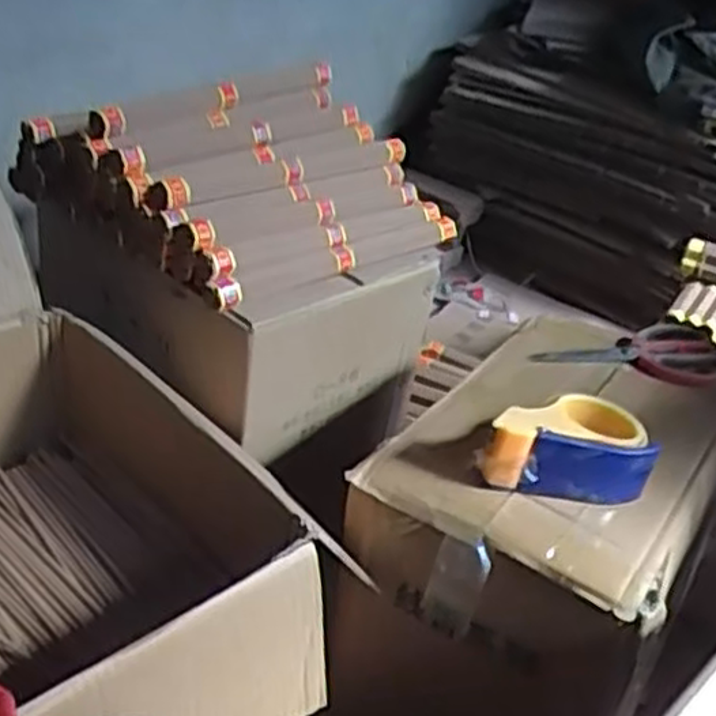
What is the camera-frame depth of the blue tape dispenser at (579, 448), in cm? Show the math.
Edge pixels: (491, 430), (658, 456)
Physical span across the line of sight ≈ 15.1 cm
Span in pixels = sqrt((658 - 491)^2 + (456 - 430)^2) = 169 px
Focal length ≈ 900 px
Depth = focal length * physical span / span in pixels = 900 * 15.1 / 169 = 80.4 cm
